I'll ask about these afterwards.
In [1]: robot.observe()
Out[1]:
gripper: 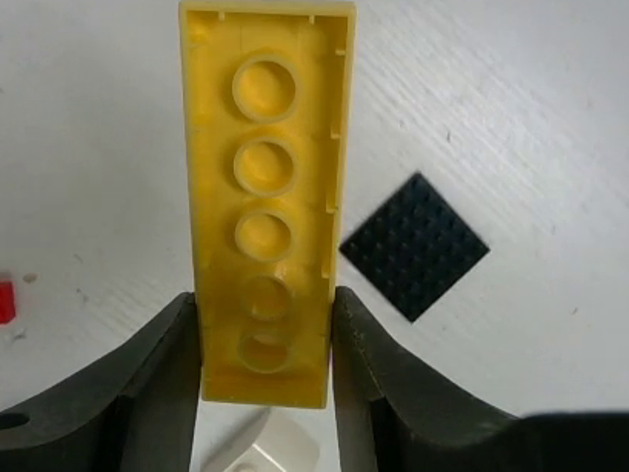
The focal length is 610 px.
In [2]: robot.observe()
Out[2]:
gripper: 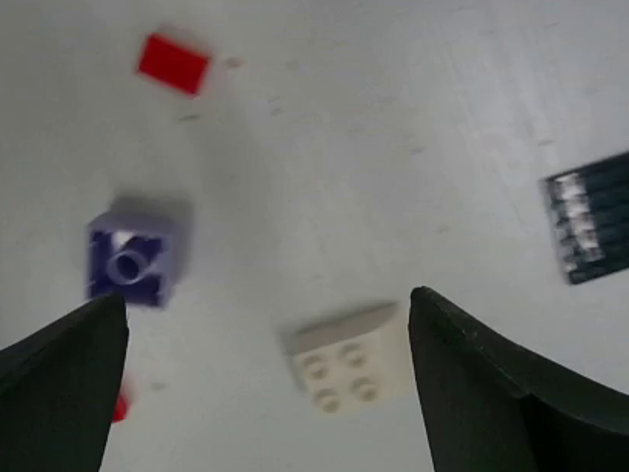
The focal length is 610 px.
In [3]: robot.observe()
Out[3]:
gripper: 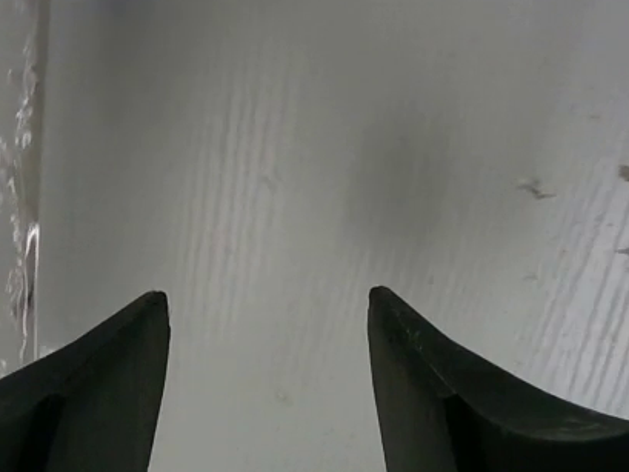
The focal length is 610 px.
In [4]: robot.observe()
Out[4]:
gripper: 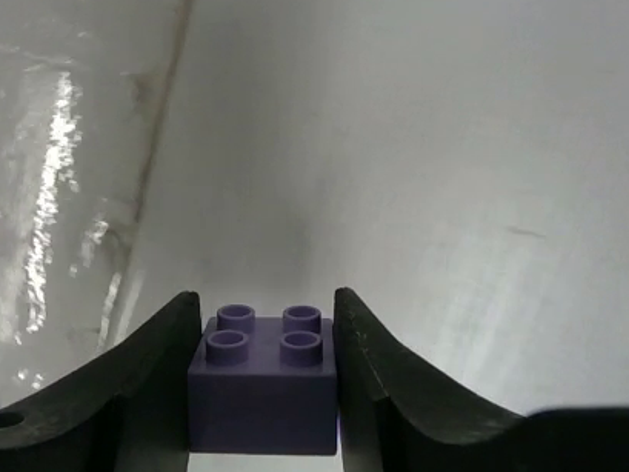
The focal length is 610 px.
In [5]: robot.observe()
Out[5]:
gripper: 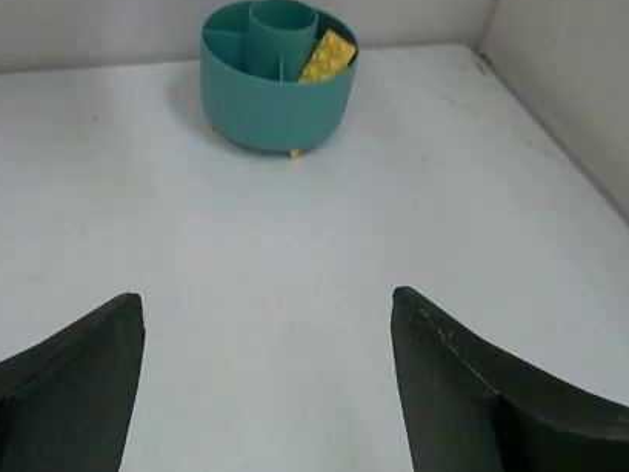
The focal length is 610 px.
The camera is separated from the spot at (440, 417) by 104 mm.
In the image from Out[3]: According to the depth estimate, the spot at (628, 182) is 189 mm from the camera.
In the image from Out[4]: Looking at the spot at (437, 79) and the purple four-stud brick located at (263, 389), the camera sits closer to the purple four-stud brick located at (263, 389).
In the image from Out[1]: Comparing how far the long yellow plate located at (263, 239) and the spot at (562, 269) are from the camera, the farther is the spot at (562, 269).
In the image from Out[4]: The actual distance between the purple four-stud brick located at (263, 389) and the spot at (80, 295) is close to 85 mm.
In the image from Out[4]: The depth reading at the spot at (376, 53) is 164 mm.
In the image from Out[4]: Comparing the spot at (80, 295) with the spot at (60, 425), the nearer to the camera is the spot at (60, 425).
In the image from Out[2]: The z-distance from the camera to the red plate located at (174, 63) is 223 mm.
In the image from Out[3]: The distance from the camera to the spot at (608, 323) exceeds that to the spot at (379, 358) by 69 mm.
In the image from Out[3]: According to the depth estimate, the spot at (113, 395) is 102 mm from the camera.
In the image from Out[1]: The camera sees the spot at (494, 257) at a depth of 273 mm.
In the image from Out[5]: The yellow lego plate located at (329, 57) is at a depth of 541 mm.
